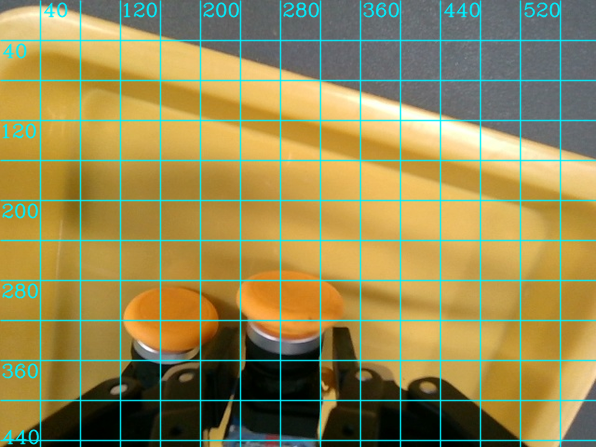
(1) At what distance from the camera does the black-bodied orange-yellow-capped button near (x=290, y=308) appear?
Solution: 4.8 inches.
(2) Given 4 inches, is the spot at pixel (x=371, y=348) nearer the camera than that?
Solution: No.
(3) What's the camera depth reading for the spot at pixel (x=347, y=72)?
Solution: I'd estimate 5.9 inches.
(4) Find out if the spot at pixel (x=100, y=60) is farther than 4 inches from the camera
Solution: Yes.
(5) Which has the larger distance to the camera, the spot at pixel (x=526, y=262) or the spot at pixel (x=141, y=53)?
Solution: The spot at pixel (x=526, y=262) is more distant.
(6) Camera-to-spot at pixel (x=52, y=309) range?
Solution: Somewhere near 7.0 inches.
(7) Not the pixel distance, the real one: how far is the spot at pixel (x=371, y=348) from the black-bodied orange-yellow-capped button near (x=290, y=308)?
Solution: Around 3.1 inches.
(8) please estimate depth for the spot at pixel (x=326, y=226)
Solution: That's 6.5 inches.
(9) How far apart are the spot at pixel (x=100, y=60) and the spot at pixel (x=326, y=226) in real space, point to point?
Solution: Best guess: 4.3 inches.
